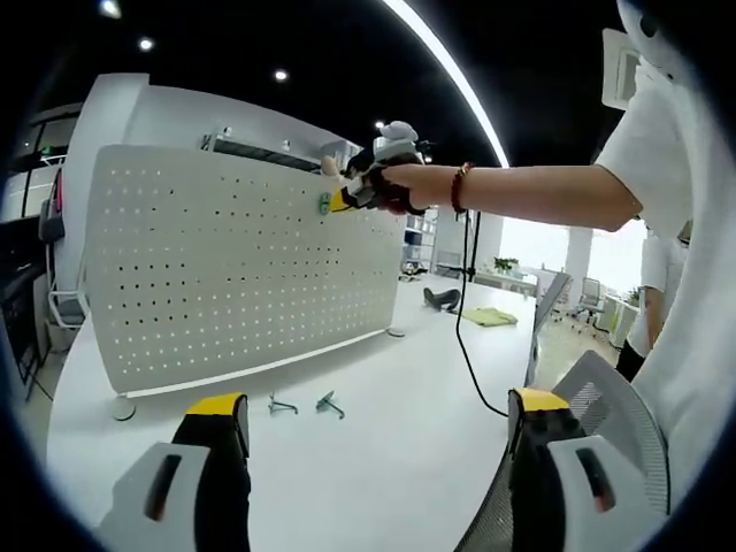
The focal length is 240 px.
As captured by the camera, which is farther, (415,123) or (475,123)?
(415,123)

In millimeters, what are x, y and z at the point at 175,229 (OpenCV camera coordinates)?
(-275, -73, 247)

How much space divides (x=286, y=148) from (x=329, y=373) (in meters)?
2.44

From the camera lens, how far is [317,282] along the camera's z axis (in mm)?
480

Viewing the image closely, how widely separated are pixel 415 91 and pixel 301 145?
1.68 m

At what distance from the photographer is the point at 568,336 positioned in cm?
306.8

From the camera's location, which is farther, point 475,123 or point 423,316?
point 475,123

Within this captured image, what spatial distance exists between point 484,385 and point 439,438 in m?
0.20

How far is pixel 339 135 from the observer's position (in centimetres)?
321.1

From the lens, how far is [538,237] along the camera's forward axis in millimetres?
4583

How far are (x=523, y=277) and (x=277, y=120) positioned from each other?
4124mm

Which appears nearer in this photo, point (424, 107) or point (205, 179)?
point (205, 179)

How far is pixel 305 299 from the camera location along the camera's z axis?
46.2 cm

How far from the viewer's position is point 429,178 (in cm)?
30.3

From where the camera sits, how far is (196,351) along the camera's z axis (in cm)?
30.0

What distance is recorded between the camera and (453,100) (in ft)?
7.84

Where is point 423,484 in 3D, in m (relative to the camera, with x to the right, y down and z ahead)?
(0.059, 0.240, 0.209)

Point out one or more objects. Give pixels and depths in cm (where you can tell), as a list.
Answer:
- board [230, 265]: 33.0 cm
- black cable [460, 334]
- hook [326, 204]: 44.9 cm
- white table [381, 390]: 41.2 cm
- red bead bracelet [455, 188]
